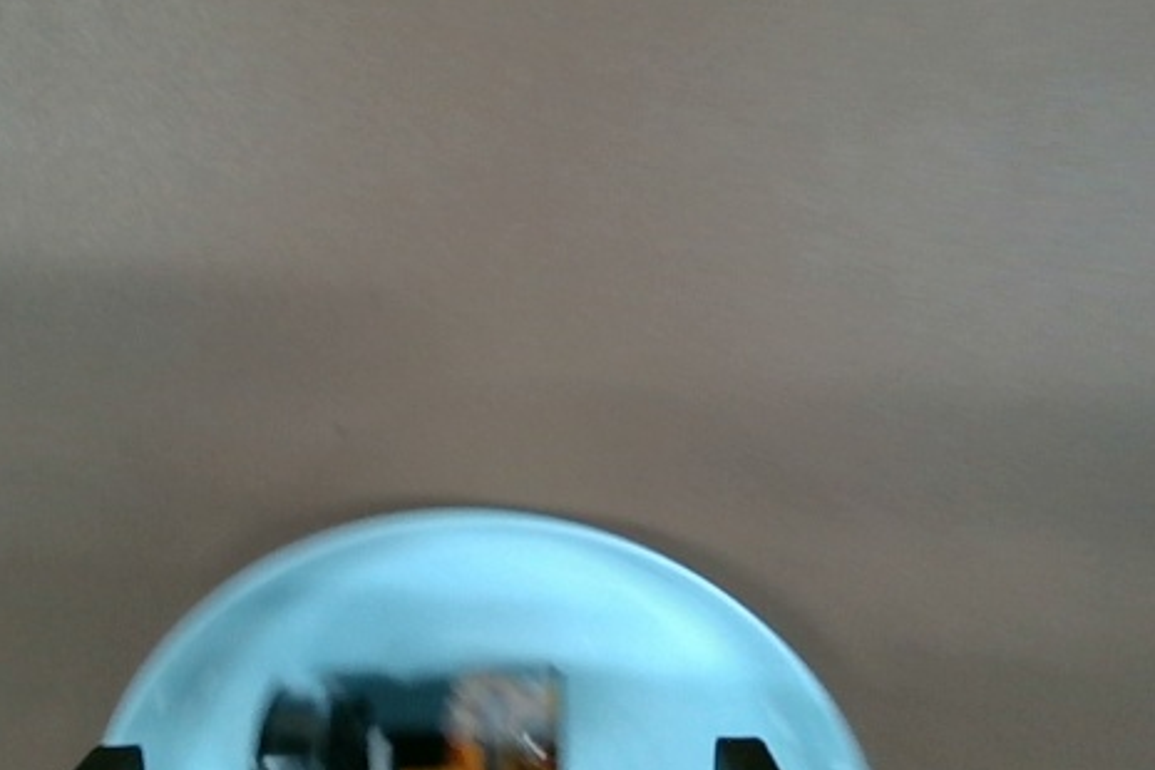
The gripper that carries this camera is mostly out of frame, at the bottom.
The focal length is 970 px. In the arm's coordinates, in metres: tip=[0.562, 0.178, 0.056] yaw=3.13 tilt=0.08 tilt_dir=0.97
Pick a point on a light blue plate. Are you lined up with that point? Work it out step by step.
Light blue plate: at (669, 664)
Where the gripper would land: (466, 615)
Offset right in the picture ≈ 0.048 m
Offset up in the picture ≈ -0.012 m
Picture right, in the arm's axes = (cos(yaw), sin(yaw)) = (cos(3.13), sin(3.13)) = (-1.000, 0.012)
Picture up, in the arm's axes = (-sin(yaw), cos(yaw)) = (-0.012, -1.000)
Move = offset right × picture right + offset up × picture up = 0.048 × (-1.000, 0.012) + (-0.012) × (-0.012, -1.000) = (-0.048, 0.013) m
Goal = tip + move = (0.562, 0.178) + (-0.048, 0.013) = (0.514, 0.191) m
Length of the move = √((-0.048)² + 0.013²) = 0.050 m
Lined up (within 0.02 m)? 0.050 ≥ 0.02, so no
